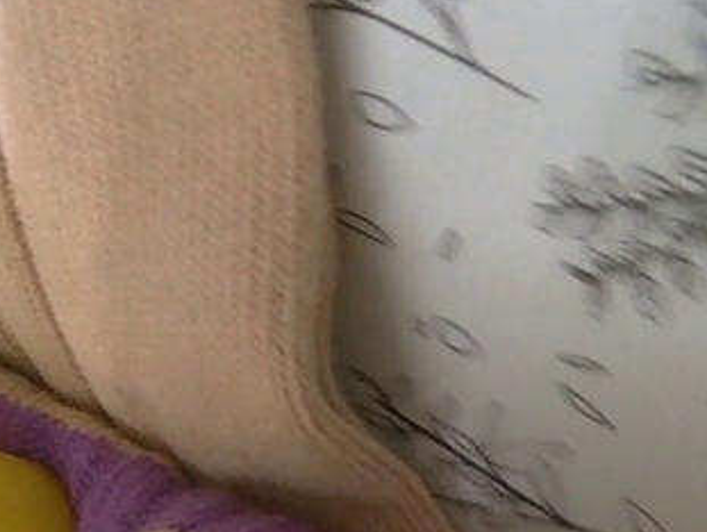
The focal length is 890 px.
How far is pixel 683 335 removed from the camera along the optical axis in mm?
79

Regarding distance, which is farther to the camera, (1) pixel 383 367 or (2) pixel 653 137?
(1) pixel 383 367

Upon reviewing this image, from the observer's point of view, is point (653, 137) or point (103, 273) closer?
point (653, 137)

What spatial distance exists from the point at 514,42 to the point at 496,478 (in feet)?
0.145

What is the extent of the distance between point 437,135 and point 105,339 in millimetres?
44

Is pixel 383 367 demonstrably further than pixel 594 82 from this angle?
Yes

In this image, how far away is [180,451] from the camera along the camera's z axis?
0.324 ft

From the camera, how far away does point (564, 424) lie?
8.8 cm

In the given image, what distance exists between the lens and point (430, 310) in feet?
0.301

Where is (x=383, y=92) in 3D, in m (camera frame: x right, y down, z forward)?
(0.003, -0.016, 0.087)

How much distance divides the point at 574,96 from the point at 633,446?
33 mm

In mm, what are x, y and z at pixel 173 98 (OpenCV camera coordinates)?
(-18, -16, 88)

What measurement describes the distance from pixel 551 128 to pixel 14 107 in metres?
0.057

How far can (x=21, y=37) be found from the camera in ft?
0.303

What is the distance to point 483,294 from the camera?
0.088 m

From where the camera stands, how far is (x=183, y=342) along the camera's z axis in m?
0.094

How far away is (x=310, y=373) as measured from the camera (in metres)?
0.091

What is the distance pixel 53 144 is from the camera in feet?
0.312

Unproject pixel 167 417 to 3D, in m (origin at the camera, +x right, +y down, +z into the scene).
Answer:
(-0.021, 0.017, 0.098)
